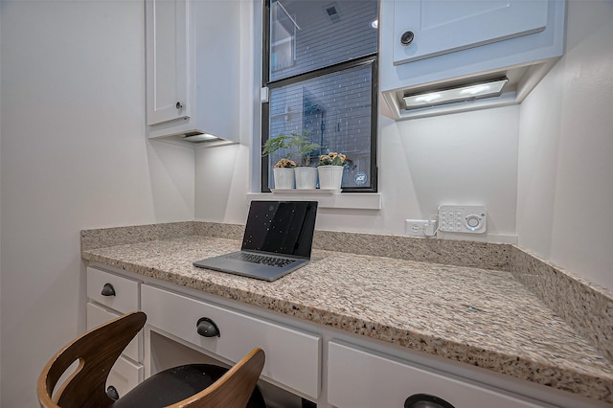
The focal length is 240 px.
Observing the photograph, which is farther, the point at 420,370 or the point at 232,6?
the point at 232,6

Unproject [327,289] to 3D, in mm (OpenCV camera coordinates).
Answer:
(60, 251, 713)

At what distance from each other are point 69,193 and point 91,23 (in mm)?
865

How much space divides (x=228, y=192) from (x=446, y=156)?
1.28 metres

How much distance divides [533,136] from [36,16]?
2.04 metres

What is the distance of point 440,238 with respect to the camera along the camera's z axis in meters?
1.05

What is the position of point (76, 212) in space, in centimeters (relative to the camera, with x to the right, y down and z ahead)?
(-113, 4, 120)

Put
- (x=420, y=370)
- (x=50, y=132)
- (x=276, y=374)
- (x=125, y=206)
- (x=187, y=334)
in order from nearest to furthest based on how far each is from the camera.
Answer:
(x=420, y=370) → (x=276, y=374) → (x=187, y=334) → (x=50, y=132) → (x=125, y=206)

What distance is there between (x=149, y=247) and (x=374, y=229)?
1.18 m

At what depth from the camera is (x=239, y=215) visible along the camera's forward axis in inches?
62.9

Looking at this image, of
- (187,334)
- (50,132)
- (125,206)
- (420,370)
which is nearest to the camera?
(420,370)

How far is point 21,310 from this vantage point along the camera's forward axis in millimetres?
1054

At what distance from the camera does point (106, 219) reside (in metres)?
1.30

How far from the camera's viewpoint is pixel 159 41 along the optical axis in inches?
53.9

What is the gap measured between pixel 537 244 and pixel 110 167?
1.88 meters

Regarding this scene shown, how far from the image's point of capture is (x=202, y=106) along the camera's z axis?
4.35 feet

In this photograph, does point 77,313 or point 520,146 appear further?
point 77,313

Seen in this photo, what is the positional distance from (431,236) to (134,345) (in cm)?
133

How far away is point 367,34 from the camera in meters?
1.35

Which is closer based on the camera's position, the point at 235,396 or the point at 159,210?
the point at 235,396

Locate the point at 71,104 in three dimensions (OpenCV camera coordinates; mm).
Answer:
(-1129, -476, 1168)

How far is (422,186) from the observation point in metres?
1.09

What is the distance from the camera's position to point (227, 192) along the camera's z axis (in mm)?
1637
